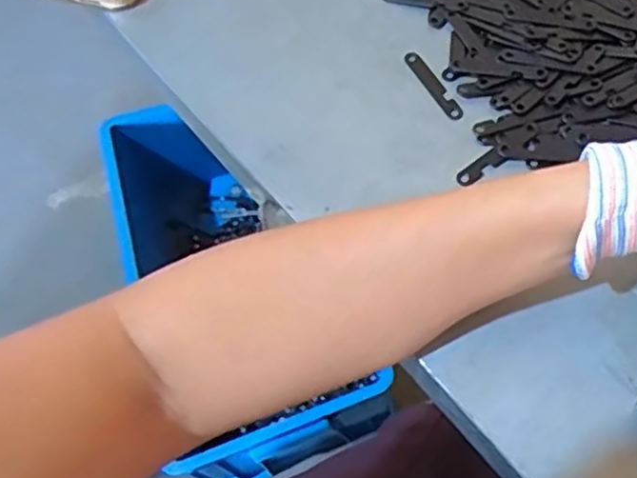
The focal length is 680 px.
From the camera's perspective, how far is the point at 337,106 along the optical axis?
360 millimetres

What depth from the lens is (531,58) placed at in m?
0.347

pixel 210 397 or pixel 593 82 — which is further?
pixel 593 82

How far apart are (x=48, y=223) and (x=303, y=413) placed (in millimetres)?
778

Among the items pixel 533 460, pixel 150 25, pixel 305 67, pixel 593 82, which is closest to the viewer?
pixel 533 460

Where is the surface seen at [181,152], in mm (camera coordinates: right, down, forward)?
(-223, -153, 1282)

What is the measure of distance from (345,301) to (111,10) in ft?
0.819

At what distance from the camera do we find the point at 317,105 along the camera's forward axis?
1.186ft

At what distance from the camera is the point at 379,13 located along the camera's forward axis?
39.5 cm

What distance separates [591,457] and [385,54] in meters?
0.235

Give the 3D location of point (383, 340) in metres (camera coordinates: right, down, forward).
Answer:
(0.026, 0.039, 0.266)

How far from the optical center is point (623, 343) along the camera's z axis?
0.276 metres

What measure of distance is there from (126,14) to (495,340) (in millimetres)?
279

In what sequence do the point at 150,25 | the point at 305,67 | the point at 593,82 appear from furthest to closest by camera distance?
the point at 150,25
the point at 305,67
the point at 593,82

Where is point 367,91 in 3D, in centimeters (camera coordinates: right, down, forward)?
(2.7, -7.9, 36.4)

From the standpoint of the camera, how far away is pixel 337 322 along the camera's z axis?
0.259 metres

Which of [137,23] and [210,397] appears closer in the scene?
[210,397]

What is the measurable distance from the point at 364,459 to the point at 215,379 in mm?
305

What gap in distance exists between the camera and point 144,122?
1.213 m

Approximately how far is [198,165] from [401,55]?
97.5 cm

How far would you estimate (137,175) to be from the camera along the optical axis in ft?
4.312

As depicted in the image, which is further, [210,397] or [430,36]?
[430,36]

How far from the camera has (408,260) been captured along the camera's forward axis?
0.251 m
